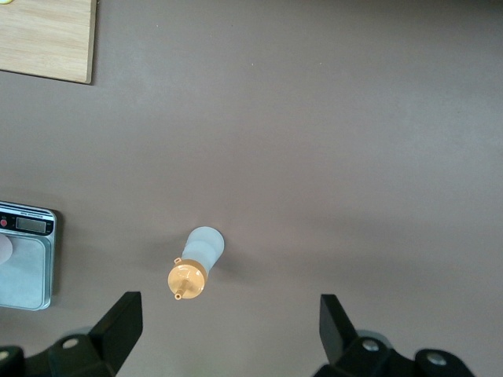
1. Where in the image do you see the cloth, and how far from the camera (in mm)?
I can't see the cloth here.
